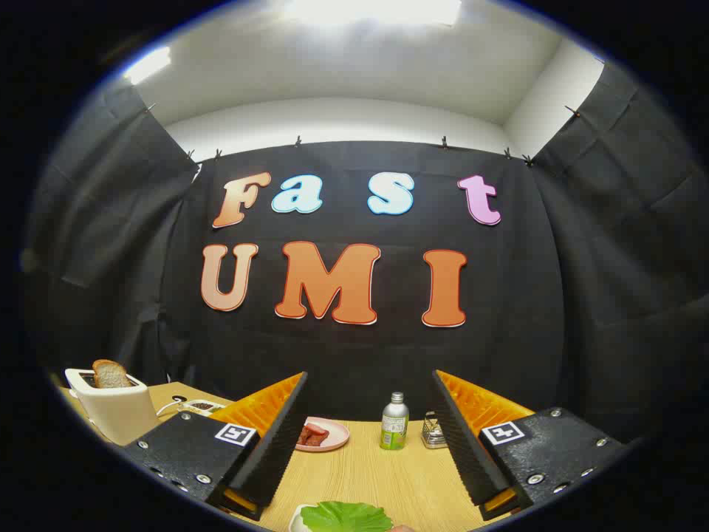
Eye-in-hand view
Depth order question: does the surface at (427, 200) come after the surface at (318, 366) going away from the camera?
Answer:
yes
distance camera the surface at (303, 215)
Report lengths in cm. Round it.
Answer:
100
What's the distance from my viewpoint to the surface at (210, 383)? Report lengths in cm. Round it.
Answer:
84
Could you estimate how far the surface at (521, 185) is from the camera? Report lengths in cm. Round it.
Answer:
90
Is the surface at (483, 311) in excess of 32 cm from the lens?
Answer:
yes
